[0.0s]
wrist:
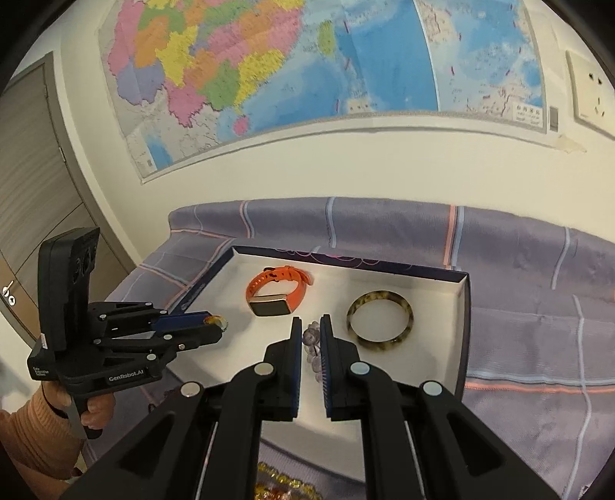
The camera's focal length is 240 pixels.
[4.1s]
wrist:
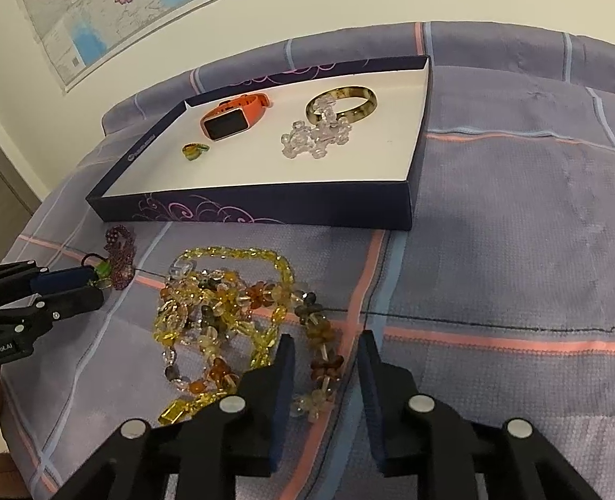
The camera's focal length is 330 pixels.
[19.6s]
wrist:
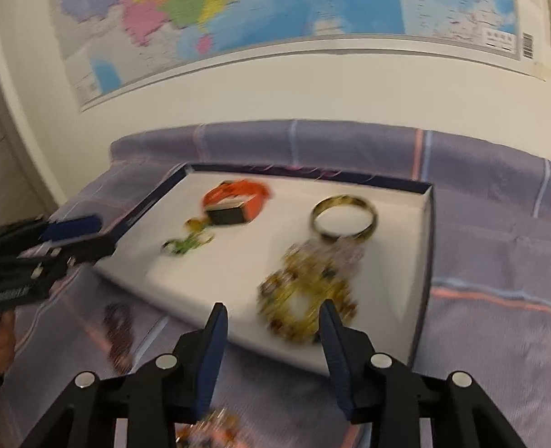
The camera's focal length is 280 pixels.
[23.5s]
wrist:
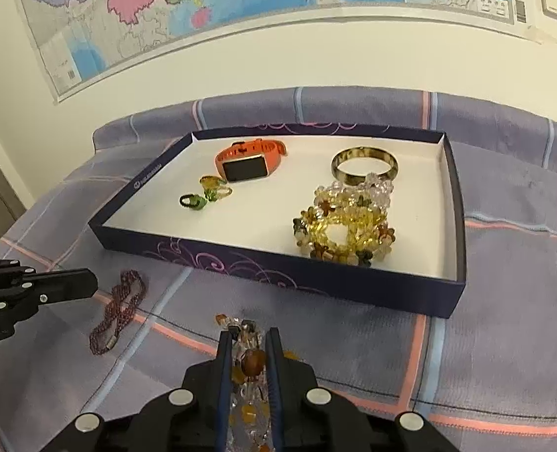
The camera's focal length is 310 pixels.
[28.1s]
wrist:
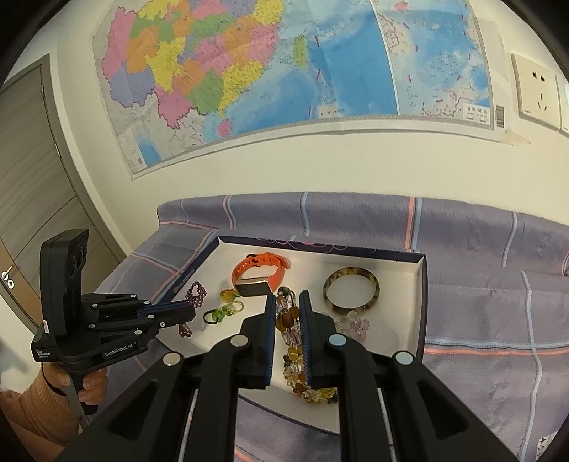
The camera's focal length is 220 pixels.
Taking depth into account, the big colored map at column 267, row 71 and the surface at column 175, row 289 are 33.3 cm apart.
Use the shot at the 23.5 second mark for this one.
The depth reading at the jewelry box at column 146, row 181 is 30.7 cm.
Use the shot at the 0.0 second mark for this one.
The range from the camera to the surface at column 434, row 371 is 15.7 cm.
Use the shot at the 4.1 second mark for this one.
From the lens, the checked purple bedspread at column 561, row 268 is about 11.6 cm away.
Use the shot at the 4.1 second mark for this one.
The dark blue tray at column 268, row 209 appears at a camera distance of 18.4 cm.
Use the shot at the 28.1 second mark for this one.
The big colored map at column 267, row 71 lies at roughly 23.2 cm from the camera.
